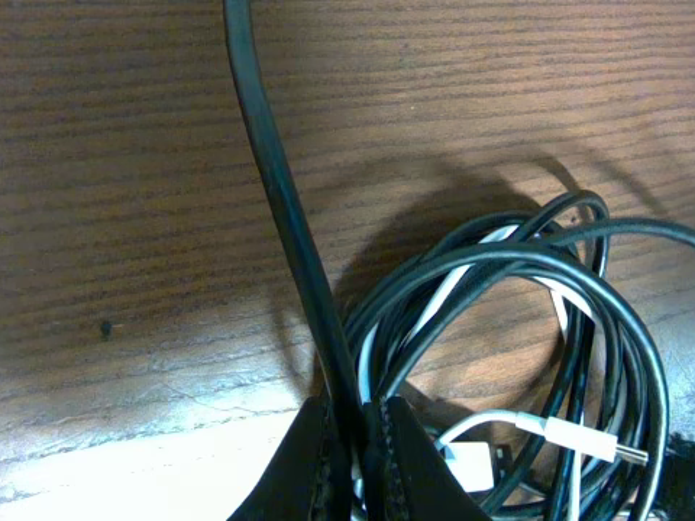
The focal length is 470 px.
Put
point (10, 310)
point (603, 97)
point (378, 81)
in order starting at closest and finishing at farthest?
1. point (10, 310)
2. point (378, 81)
3. point (603, 97)

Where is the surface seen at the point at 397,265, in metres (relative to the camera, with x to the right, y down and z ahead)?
(0.015, 0.002, 0.138)

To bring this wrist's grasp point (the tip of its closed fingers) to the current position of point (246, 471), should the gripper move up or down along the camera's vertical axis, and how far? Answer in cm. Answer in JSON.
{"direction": "down", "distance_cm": 2.4}

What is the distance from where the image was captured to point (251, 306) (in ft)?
0.412

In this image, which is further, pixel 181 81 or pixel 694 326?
pixel 694 326

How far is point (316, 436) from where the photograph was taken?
0.249 ft

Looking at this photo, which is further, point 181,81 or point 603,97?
point 603,97

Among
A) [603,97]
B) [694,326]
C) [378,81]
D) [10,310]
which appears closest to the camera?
[10,310]

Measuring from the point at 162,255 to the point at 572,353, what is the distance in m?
0.130

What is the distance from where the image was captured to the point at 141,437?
4.70 inches

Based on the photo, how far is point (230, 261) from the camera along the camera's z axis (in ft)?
0.403

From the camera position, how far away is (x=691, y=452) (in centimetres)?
14.2

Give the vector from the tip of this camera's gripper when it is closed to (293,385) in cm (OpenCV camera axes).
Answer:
(-1.6, 0.1, 3.6)

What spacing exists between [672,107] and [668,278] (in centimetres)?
6.4

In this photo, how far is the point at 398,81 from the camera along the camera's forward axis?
0.133 metres

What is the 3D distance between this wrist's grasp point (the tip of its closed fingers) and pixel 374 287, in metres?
0.043

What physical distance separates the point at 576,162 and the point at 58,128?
0.152 meters

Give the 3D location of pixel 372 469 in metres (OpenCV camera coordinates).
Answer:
(0.004, 0.036, 0.082)

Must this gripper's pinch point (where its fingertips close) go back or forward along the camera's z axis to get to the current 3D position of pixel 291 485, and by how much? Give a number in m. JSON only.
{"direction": "back", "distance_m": 0.033}

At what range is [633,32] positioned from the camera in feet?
0.526

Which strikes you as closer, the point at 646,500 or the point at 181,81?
the point at 181,81

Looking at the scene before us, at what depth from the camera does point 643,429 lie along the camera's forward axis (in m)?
0.145

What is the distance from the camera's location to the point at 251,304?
126mm

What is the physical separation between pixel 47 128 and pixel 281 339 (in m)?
0.075

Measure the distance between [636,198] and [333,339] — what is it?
0.450ft

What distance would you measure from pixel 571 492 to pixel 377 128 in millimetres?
126

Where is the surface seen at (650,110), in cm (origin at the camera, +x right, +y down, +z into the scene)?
(10.9, -5.4, 16.6)
